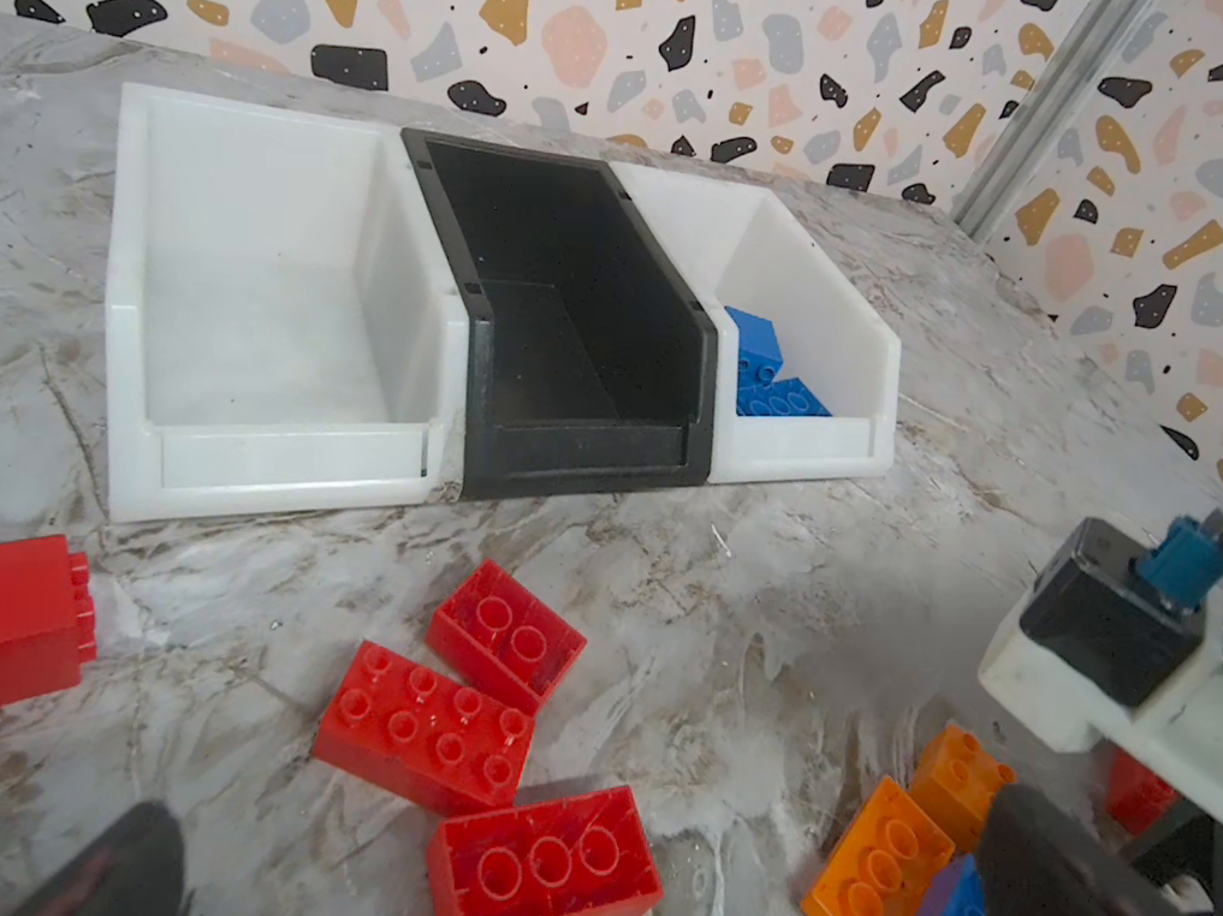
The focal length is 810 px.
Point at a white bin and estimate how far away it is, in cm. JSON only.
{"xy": [285, 311], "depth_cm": 39.4}
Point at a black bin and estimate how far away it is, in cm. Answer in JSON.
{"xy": [589, 341], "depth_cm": 45.3}
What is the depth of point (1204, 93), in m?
0.723
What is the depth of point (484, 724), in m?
0.267
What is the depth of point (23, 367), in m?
0.324
